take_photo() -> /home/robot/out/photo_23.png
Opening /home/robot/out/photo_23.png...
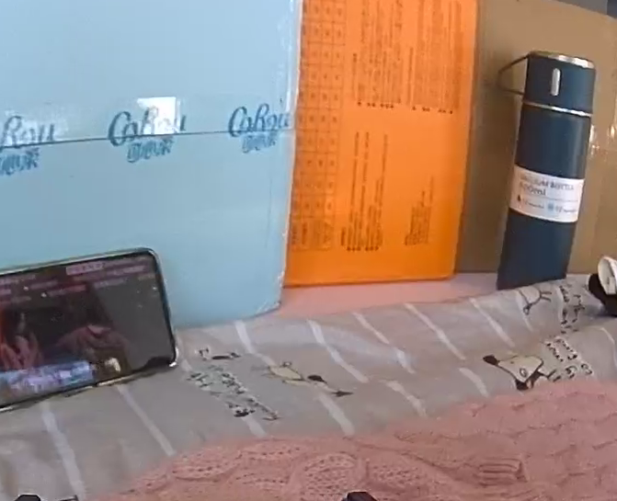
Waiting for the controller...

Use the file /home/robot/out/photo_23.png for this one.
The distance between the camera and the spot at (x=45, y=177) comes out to 36.6 centimetres.
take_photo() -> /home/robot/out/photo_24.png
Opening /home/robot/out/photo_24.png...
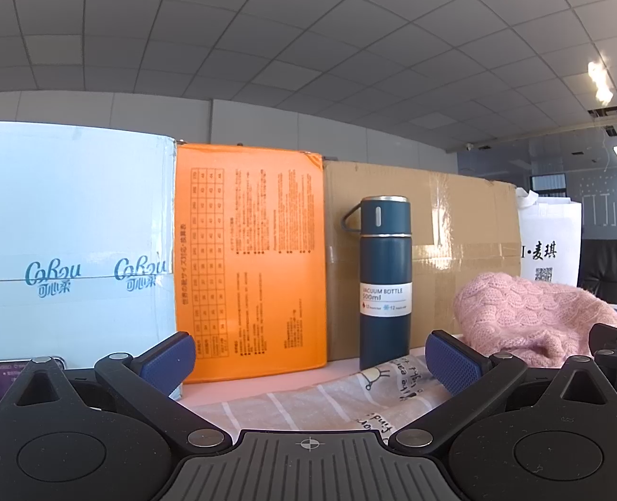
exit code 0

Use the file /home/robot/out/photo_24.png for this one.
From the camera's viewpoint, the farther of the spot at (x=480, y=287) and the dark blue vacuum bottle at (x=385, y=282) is the dark blue vacuum bottle at (x=385, y=282).
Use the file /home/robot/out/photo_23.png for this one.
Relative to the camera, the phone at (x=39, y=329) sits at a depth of 36.2 centimetres.
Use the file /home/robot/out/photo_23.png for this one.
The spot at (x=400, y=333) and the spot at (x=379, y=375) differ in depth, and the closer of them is the spot at (x=379, y=375).
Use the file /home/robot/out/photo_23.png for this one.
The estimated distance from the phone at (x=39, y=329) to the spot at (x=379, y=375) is 20.5 centimetres.
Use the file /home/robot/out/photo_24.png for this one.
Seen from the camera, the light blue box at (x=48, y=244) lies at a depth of 25.4 centimetres.
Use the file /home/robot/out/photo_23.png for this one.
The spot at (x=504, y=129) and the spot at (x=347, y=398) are 37.7 centimetres apart.
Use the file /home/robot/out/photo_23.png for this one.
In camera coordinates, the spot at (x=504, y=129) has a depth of 63.8 centimetres.
